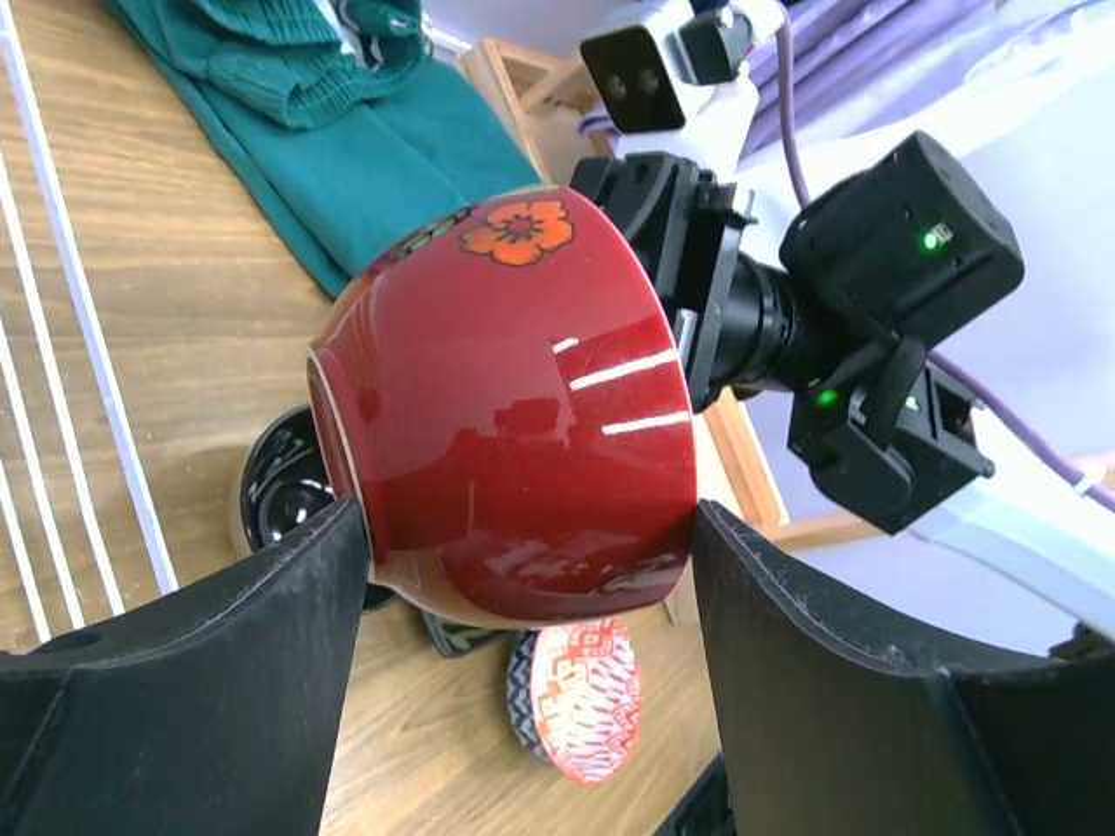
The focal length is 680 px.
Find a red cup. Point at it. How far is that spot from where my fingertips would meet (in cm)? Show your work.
Where the fingertips would meet: pixel (532, 512), depth ≈ 14.9 cm
Red cup: pixel (500, 396), depth ≈ 13.2 cm
Forward = object depth − fingertip depth = 13.2 − 14.9 = -1.7 cm
Right of the fingertips ≈ -0.5 cm
Down from the fingertips ≈ -2.5 cm
Total distance = √(forward² + right² + down²) = √((-1.7)² + (-0.5)² + (-2.5)²) = 3.1 cm
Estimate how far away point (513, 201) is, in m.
0.160
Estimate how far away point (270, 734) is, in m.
0.095
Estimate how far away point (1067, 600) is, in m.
0.334
